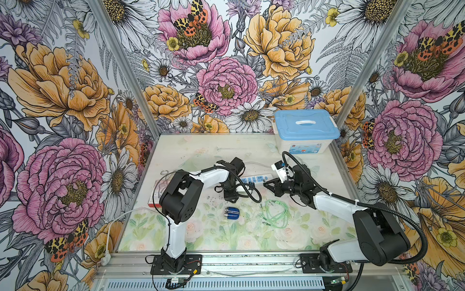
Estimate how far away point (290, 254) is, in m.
0.79
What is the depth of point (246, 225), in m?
0.86
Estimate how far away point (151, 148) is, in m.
1.22
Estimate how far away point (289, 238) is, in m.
0.83
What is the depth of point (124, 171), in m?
0.92
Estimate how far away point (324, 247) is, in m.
0.67
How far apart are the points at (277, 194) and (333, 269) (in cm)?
35.4
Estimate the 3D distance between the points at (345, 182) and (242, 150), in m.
0.61
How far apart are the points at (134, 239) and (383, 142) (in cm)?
121.4
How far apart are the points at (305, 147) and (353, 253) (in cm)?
61.6
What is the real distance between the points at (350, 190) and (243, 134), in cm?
72.1
